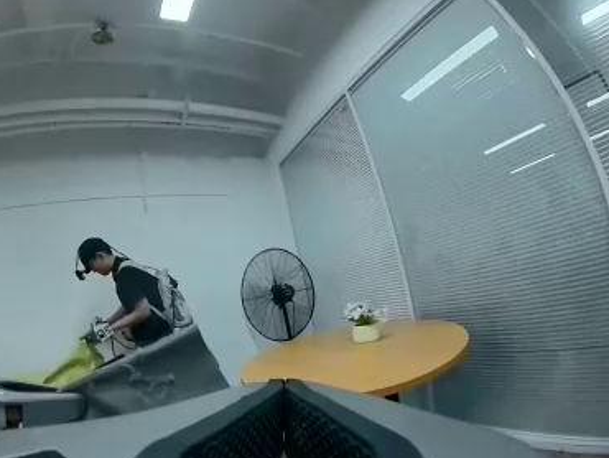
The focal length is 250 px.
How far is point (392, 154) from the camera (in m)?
1.374
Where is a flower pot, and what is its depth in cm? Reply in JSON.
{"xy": [362, 331], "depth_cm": 106.4}
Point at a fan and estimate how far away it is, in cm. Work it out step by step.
Pixel: (277, 290)
Edge pixels: (242, 294), (313, 294)
Span in pixels = 313 - 242 = 71 px
Actual span ≈ 60.6 cm
Depth = focal length × actual span / span in pixels = 250 × 60.6 / 71 = 213.4 cm
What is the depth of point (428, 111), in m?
1.124
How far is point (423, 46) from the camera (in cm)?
103.7
